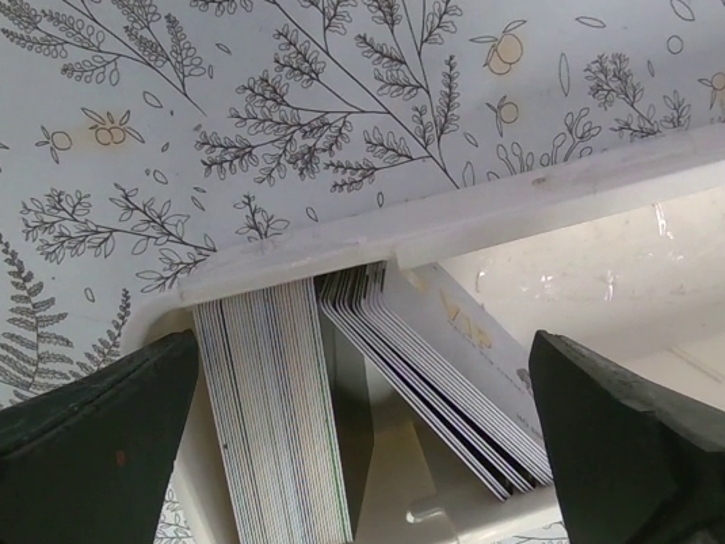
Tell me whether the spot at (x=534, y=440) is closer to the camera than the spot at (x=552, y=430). nope
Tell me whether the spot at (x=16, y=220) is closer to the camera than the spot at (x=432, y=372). nope
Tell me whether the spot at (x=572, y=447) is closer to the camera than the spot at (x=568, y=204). yep
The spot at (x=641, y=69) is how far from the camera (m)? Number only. 0.200
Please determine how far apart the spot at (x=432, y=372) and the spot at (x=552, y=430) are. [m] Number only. 0.037
